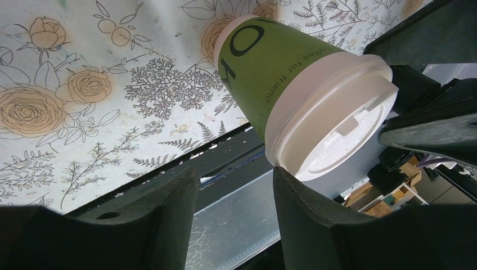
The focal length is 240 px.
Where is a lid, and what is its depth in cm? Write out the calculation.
Position in the image: (333, 124)
Edges: (265, 151), (397, 92)
Apparent size = √((397 - 265)² + (151 - 92)²) = 145 px
True size ≈ 7.6 cm
Depth = focal length · true size / apparent size = 240 · 7.6 / 145 = 12.6 cm
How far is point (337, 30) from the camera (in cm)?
25.8
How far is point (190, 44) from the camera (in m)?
0.187
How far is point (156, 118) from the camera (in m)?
0.217
